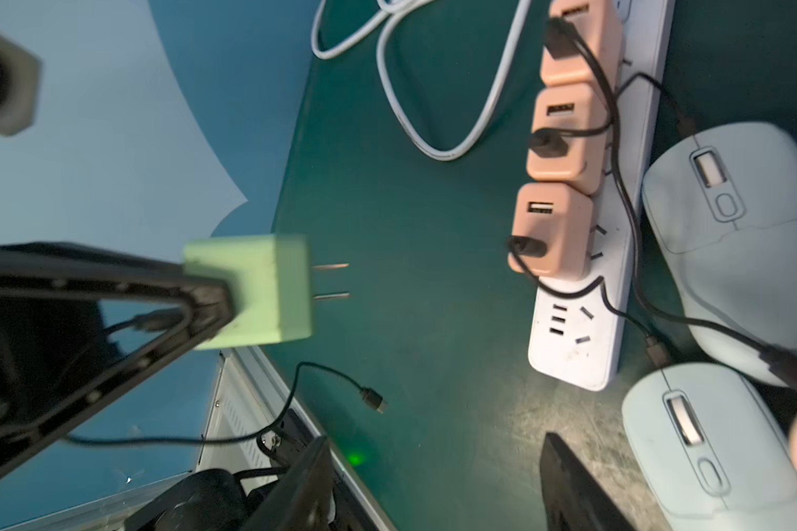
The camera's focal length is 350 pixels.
- Suppose a haze effect is added that grows stronger toward the top of the picture; which of the pale blue wireless mouse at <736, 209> or the white plastic power strip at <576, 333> looks hazier?
- The pale blue wireless mouse.
- Using column numbers that increase to the right, is the column of the mint-green plastic charger block at <262, 263> the bigger number compared with the white plastic power strip?
- No.
- Swiping on a touchscreen showing this image from the pale blue wireless mouse straight over to the white plastic power strip, would the swipe go left or right?
- Left.
- Which side of the pale blue wireless mouse, right or left in the camera view, faces away from the mint-green plastic charger block at <262, 263>?
- Right.
